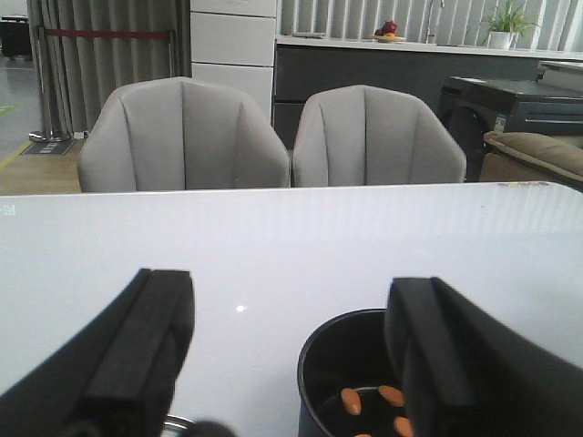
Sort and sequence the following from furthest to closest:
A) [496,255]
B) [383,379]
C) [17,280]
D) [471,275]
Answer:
1. [496,255]
2. [471,275]
3. [17,280]
4. [383,379]

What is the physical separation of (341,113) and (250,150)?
11.41 inches

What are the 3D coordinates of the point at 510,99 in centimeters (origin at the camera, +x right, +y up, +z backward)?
(94.7, 42.8, -195.3)

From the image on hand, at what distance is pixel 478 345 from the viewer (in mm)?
83

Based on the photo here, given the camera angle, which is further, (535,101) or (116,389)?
(535,101)

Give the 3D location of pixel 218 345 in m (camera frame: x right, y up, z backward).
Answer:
(-0.080, -0.158, -0.482)

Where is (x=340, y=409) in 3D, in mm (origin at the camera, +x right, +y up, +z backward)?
(44, -194, -414)

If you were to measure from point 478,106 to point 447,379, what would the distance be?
2.27 m

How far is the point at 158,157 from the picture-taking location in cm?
111.0

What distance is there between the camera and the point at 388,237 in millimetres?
756

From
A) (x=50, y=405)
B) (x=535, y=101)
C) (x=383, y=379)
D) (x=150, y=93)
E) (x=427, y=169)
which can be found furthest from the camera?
(x=535, y=101)

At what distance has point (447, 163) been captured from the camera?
1.21 meters

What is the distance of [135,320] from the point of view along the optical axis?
89 mm

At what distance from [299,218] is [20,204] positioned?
48.3 centimetres

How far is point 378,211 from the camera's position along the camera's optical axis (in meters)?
0.86

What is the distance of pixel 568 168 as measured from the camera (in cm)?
159.2

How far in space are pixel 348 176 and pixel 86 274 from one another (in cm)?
80.7

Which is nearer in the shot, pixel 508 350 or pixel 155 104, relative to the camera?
pixel 508 350

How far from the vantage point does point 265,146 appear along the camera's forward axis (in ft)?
3.64

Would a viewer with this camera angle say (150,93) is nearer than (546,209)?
No

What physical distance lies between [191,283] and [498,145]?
1992mm

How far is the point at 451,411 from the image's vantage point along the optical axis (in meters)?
0.08

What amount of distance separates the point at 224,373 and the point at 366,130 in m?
0.94
